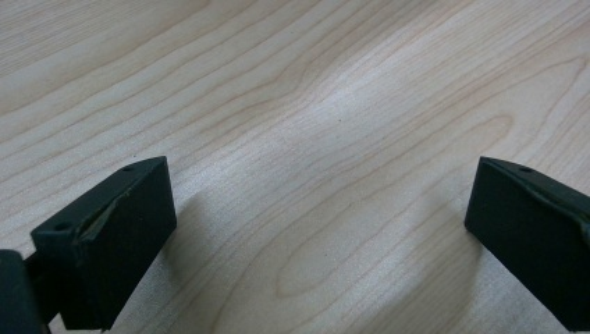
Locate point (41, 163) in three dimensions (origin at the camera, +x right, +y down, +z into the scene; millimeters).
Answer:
(-79, -1, 94)

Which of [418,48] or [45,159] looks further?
[418,48]

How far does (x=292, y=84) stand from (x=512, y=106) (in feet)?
0.25

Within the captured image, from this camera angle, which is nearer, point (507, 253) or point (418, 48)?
point (507, 253)

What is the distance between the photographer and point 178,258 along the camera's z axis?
8.3 centimetres

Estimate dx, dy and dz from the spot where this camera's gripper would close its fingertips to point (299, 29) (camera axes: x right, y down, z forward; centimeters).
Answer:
(-0.8, -6.1, 0.4)

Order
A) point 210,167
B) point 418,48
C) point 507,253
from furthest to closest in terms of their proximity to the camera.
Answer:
point 418,48 > point 210,167 > point 507,253

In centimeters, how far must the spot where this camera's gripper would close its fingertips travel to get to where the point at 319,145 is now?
2.2

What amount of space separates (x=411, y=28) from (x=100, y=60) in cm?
11.9

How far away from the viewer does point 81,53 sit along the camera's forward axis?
112mm

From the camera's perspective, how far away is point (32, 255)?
0.05 metres

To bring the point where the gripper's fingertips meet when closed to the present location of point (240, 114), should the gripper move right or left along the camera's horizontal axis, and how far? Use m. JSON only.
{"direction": "left", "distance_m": 0.028}

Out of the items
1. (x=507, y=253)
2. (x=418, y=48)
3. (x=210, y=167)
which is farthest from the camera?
(x=418, y=48)

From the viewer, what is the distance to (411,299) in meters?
0.08

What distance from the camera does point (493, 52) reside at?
11.4 centimetres

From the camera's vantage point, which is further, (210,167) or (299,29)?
(299,29)

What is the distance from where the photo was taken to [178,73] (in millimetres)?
108

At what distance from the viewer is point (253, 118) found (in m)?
0.10

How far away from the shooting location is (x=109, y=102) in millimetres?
103

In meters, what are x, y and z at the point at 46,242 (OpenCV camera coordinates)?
(-0.042, 0.013, 0.050)

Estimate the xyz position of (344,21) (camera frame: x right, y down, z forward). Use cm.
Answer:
(2.0, -5.8, 12.0)

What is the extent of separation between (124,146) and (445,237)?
102mm

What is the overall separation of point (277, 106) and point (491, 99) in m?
0.07

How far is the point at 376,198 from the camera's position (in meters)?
0.09

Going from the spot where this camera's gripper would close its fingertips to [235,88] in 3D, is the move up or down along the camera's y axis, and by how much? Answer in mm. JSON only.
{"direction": "up", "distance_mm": 35}

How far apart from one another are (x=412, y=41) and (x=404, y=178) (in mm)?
58

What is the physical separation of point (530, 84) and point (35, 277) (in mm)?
150
